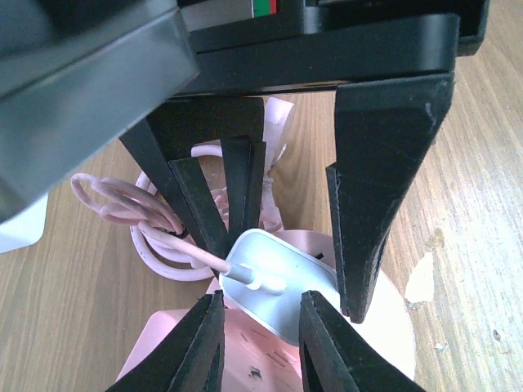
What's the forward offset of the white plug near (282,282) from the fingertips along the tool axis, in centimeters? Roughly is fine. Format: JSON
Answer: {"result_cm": 1}
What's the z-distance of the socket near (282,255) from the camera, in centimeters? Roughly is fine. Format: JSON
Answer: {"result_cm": 11}
